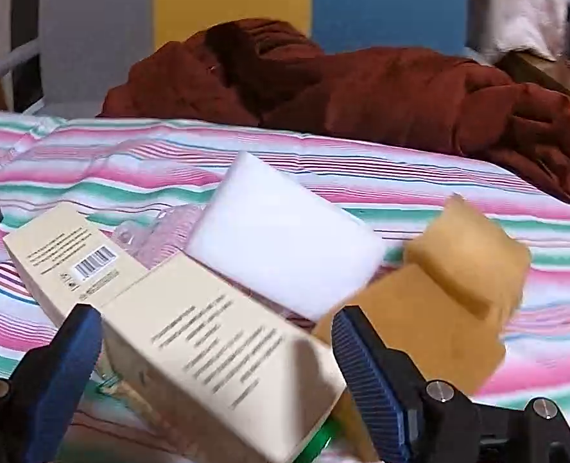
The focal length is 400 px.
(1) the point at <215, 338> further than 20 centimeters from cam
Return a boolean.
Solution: False
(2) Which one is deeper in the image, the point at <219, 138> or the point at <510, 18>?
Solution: The point at <510, 18>
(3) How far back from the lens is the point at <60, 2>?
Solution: About 79.9 centimeters
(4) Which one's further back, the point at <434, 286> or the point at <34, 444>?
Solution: The point at <434, 286>
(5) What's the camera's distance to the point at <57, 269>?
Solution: About 18.4 centimeters
